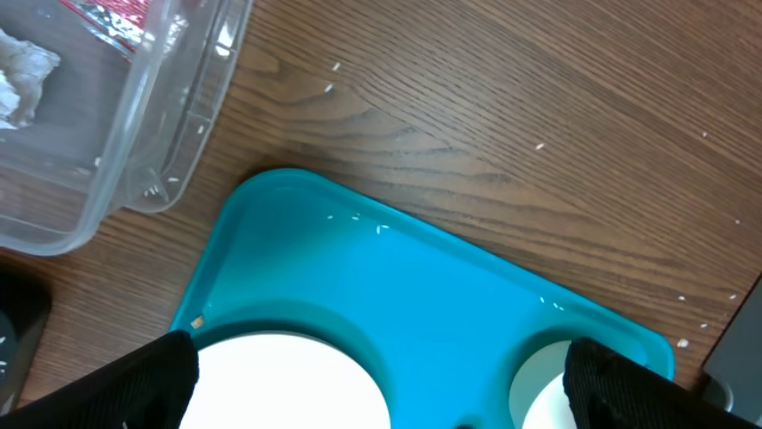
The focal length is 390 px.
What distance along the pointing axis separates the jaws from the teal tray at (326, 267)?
17.1 centimeters
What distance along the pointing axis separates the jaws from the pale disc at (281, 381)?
13.6 centimeters
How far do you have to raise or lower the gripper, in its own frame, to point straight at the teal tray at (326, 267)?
Down 8.9 centimeters
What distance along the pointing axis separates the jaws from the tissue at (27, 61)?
16.7 centimeters
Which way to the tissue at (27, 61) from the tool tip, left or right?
Left
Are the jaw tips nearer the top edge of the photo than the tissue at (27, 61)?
No
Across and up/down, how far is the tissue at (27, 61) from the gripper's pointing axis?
Left 20.4 centimeters, up 5.5 centimeters
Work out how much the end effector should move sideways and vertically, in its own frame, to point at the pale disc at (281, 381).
Left 7.6 centimeters, down 17.0 centimeters
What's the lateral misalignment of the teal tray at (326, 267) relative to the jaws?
Left 4.1 centimeters
